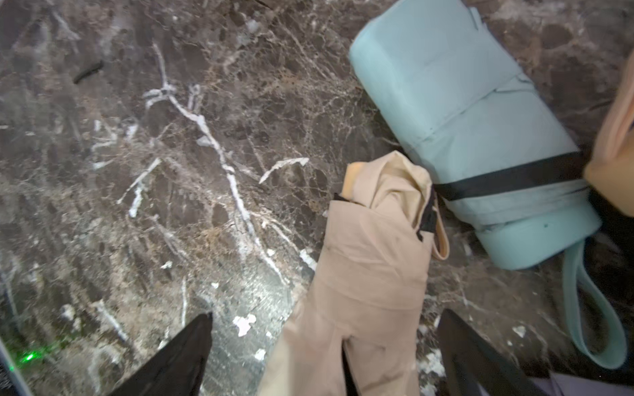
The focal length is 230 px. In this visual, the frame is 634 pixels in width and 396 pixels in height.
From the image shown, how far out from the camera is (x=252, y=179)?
180 millimetres

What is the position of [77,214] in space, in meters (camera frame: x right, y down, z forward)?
(-0.225, 0.015, 0.208)

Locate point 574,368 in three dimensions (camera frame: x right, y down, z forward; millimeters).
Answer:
(153, 95, 137)

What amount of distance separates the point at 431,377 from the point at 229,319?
0.148 meters

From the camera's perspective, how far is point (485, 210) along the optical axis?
0.121 m

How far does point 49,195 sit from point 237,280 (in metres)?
0.211

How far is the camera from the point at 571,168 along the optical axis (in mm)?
113

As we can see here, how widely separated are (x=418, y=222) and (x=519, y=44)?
0.140 m

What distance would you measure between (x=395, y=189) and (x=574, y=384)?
0.452 feet

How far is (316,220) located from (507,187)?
11.3 centimetres

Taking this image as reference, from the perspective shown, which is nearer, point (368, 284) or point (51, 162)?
point (368, 284)

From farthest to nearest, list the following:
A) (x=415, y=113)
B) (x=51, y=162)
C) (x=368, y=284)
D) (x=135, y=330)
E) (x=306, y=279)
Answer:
(x=51, y=162)
(x=135, y=330)
(x=306, y=279)
(x=415, y=113)
(x=368, y=284)

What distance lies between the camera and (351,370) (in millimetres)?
102

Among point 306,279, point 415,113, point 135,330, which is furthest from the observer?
point 135,330

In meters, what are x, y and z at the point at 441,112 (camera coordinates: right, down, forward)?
(0.068, -0.044, 0.125)

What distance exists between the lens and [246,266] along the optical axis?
176 millimetres

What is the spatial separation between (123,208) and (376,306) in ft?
0.740

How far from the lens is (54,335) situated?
0.206 metres

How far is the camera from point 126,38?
8.23 inches

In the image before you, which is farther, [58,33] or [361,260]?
[58,33]

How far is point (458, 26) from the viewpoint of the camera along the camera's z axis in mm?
125

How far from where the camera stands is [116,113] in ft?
0.678

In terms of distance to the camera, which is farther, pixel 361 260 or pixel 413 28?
pixel 413 28
